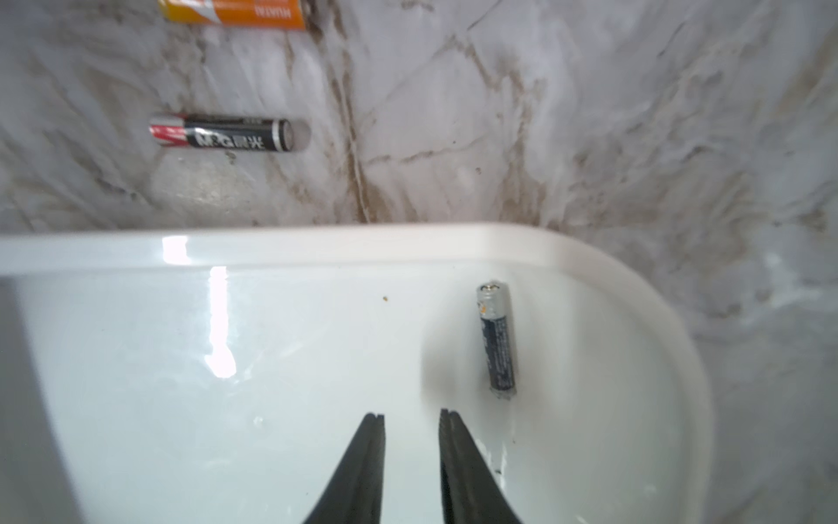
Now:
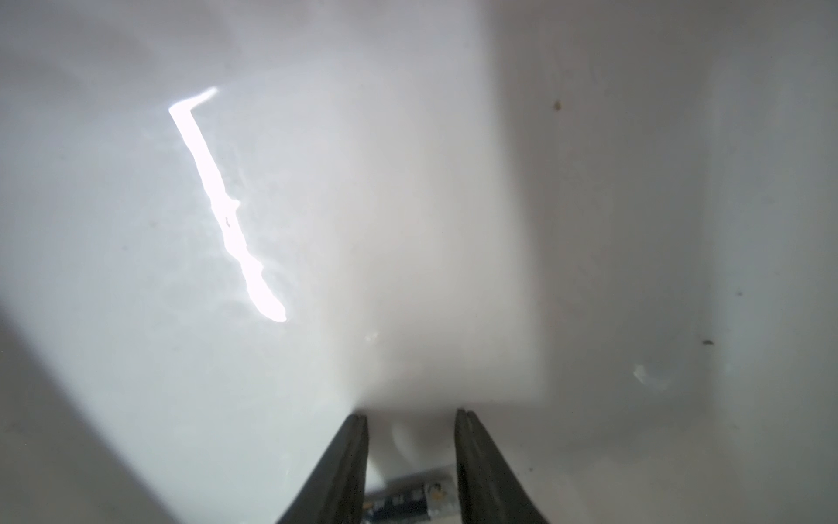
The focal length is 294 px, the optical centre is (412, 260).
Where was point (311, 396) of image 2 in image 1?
[105, 468]
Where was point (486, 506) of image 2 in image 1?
on the gripper
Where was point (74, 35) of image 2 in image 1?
out of view
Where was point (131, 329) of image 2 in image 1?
out of view
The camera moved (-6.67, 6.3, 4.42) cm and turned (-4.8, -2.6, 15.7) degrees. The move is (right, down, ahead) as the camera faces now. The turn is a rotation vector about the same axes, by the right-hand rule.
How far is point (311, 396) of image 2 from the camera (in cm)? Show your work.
Same point in image 1: (105, 468)
Lens distortion: small, but non-square pixels can throw off triangulation
Depth by eye: about 9.3 cm
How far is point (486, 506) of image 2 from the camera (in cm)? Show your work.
Same point in image 1: it moves with the camera, so can't triangulate
Depth by eye: about 6.2 cm
